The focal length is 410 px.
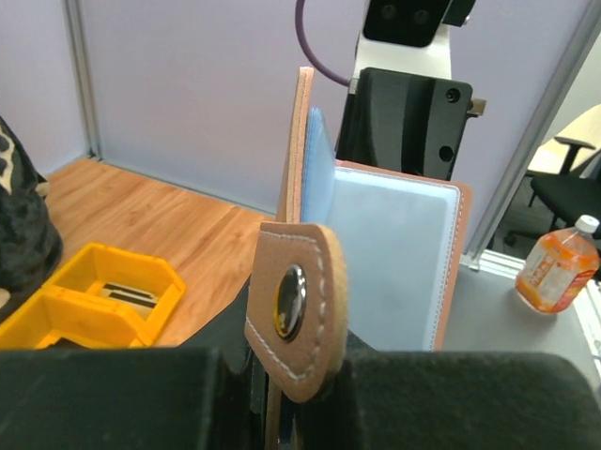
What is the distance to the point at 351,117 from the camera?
24.3cm

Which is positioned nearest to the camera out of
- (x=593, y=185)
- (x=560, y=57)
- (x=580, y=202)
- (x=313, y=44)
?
(x=560, y=57)

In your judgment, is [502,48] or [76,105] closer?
[502,48]

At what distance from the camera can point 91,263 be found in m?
0.680

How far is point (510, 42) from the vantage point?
0.707 m

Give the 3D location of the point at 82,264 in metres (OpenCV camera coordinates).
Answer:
(-0.363, 0.066, 0.656)

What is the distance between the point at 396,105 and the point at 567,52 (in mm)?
647

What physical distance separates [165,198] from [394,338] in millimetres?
872

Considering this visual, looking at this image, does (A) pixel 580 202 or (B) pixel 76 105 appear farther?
(A) pixel 580 202

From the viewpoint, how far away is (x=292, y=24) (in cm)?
80.2

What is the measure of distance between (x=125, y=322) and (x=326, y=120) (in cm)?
57.2

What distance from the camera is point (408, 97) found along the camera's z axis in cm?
22.3

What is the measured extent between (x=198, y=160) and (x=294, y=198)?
38.76 inches

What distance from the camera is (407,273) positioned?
0.551ft

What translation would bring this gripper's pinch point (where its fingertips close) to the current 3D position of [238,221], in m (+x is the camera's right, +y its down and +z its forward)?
(-0.137, -0.027, 0.771)

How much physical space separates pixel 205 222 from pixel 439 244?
777 mm

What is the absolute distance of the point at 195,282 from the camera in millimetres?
744

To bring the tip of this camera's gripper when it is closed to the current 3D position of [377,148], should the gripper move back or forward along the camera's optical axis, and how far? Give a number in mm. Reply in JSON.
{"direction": "forward", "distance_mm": 65}

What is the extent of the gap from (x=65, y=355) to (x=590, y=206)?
249.0cm

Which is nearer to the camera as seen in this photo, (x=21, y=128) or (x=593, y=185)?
(x=21, y=128)

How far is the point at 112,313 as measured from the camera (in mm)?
563

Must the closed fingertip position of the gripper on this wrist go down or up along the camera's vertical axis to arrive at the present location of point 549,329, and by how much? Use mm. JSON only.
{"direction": "down", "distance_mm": 180}

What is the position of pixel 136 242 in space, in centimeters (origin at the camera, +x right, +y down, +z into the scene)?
(-33.2, 3.5, 80.6)

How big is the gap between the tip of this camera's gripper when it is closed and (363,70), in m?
0.138

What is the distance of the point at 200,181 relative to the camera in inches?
42.12

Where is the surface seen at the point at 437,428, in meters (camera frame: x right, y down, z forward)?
(0.010, 0.015, 0.031)

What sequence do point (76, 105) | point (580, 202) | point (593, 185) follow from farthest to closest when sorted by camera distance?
point (593, 185) > point (580, 202) > point (76, 105)
